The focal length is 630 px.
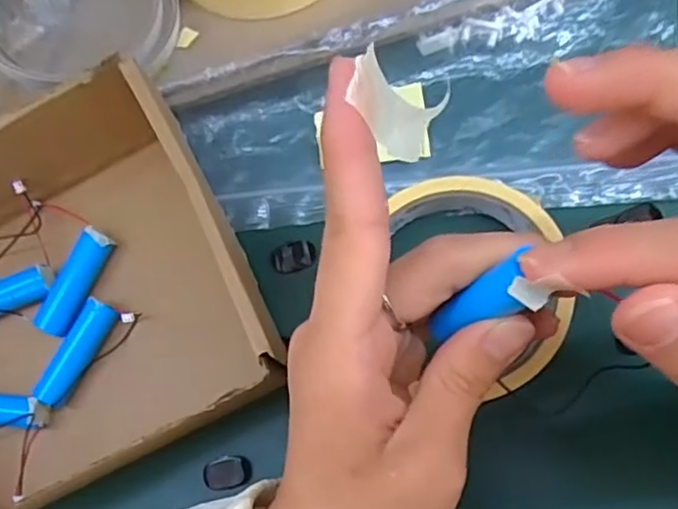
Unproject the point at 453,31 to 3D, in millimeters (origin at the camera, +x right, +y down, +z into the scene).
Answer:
(51, -96, 305)

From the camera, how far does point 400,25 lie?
0.298 meters

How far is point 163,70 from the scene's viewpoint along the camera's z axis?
0.304 meters

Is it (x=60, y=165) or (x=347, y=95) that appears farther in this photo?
(x=60, y=165)

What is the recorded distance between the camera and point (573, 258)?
5.95 inches

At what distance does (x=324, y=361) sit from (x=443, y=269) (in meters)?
0.043

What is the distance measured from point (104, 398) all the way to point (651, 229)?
0.737 ft

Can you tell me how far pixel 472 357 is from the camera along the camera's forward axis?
0.584ft

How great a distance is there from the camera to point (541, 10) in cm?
30.3

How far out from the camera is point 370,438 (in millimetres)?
167

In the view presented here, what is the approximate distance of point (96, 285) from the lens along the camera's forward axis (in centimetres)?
28.6

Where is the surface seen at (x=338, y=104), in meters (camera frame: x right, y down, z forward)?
(0.000, -0.035, 0.160)

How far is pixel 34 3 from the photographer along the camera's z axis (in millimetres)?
306

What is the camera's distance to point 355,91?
0.527 ft

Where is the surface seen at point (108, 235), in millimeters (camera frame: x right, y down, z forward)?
(-107, -7, 296)

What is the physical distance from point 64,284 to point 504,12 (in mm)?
229

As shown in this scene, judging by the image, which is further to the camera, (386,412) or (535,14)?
(535,14)

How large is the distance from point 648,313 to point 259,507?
131 mm

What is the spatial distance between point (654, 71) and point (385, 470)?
116 millimetres

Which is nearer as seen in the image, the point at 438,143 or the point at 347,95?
the point at 347,95

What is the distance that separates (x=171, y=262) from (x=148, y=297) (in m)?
0.019
